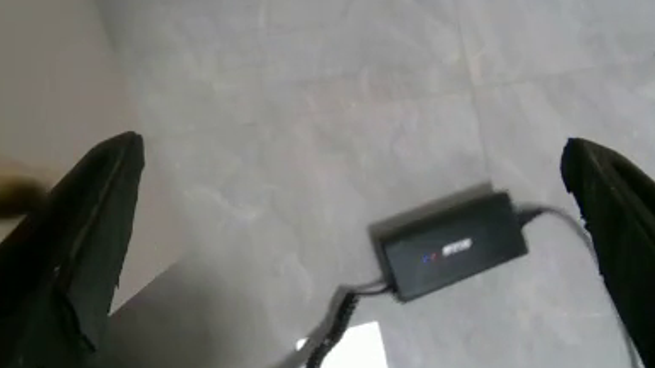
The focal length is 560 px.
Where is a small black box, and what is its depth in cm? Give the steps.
Pixel: (463, 241)
Edge pixels: (385, 271), (516, 219)
Size in pixels = √((516 − 385)² + (271 − 219)²) = 141 px
True size ≈ 20.3 cm
Depth = focal length × true size ÷ size in pixels = 560 × 20.3 ÷ 141 = 80.6 cm
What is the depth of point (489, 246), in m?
0.77
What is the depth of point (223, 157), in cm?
78.2
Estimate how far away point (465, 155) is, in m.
0.83
